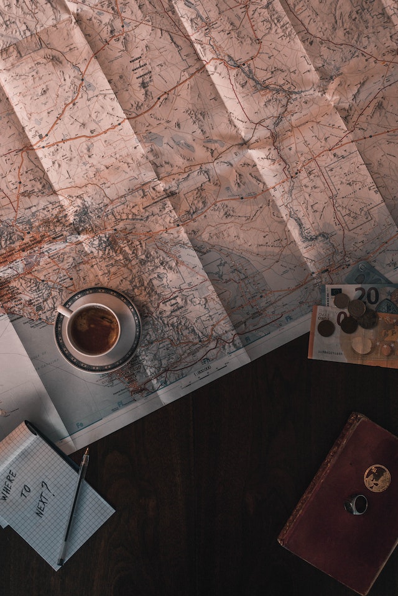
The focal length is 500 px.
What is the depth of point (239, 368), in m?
0.65
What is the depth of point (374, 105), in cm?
66.3
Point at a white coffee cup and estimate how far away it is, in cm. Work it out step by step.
Location: (91, 328)
Edge pixels: (56, 308), (117, 343)
Size in the image = √((117 − 56)² + (343 − 308)²) = 70 px
True size ≈ 8.5 cm
Distance = focal length × true size / size in the image = 500 × 8.5 / 70 = 60.7 cm
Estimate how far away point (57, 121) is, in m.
0.64
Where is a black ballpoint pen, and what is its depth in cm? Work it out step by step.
Location: (74, 505)
Edge pixels: (60, 565), (87, 447)
Size in the image = √((87 − 60)² + (565 − 447)²) = 121 px
True size ≈ 15.4 cm
Distance = focal length × true size / size in the image = 500 × 15.4 / 121 = 63.6 cm
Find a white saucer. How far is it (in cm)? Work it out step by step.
Location: (125, 335)
Edge pixels: (81, 370), (121, 293)
Size in the image = √((121 − 81)² + (370 − 293)²) = 87 px
True size ≈ 10.7 cm
Distance = focal length × true size / size in the image = 500 × 10.7 / 87 = 61.5 cm
